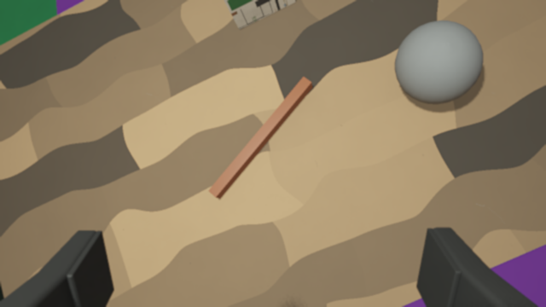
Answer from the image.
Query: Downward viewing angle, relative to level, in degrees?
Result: around 75 deg
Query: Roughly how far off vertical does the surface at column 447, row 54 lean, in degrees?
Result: around 79 deg
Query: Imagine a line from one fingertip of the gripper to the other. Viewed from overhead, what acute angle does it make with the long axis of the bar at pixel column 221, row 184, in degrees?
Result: around 49 deg
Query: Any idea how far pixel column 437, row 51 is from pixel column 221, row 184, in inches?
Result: around 8.2 in
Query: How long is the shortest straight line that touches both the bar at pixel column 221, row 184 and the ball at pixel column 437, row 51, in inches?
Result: around 2.9 in
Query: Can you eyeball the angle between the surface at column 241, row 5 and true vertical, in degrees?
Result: around 0 deg
